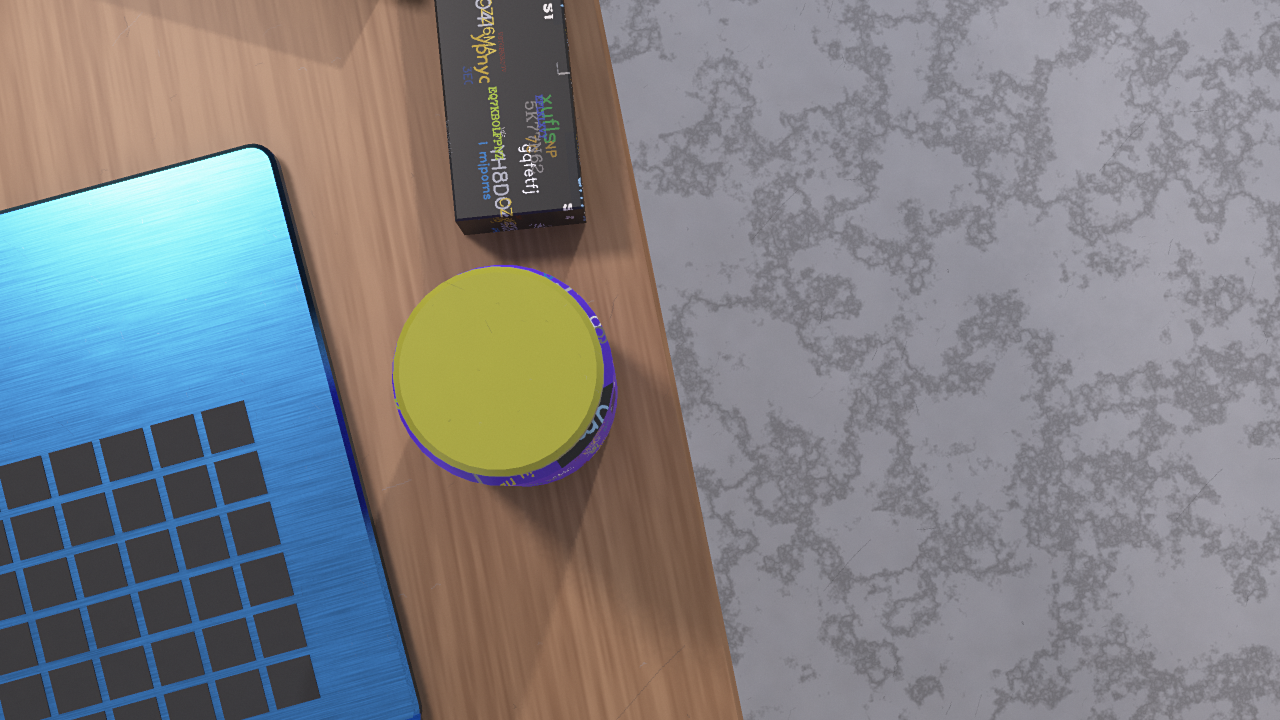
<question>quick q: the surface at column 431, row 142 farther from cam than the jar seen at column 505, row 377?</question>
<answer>yes</answer>
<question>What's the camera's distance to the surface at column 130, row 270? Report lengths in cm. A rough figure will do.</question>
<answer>67 centimeters</answer>
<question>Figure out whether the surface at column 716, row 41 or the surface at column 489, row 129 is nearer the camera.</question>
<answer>the surface at column 489, row 129</answer>
